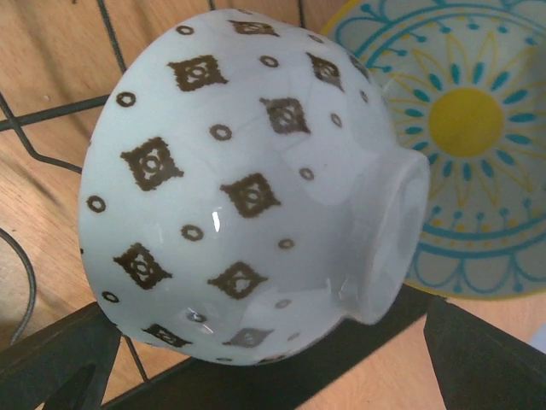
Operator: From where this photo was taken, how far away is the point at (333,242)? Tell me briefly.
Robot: Somewhere near 6.8 cm.
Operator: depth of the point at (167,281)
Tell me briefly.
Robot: About 6.7 cm.
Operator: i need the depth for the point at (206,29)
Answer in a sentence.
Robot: Its depth is about 7.5 cm.
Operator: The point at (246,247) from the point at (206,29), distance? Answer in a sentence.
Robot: I get 5.0 cm.
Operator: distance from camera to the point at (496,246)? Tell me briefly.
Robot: Roughly 13.5 cm.
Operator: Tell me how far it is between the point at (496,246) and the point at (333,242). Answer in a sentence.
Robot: The distance is about 10.4 cm.
